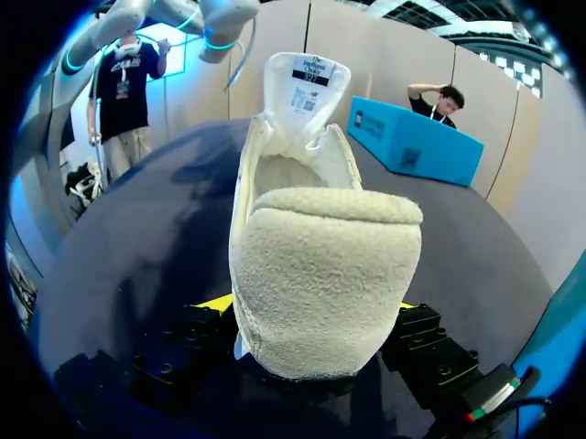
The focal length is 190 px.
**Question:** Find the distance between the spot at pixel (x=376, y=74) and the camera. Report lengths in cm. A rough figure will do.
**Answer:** 127

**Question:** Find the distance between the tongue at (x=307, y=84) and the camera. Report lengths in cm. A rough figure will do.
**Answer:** 14

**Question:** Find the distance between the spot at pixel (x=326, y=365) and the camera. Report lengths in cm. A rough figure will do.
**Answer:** 6

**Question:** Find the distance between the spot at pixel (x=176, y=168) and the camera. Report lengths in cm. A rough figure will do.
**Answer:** 32

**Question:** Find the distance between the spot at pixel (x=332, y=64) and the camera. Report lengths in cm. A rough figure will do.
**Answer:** 13

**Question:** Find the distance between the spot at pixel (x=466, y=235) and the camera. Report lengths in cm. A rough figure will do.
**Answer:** 23

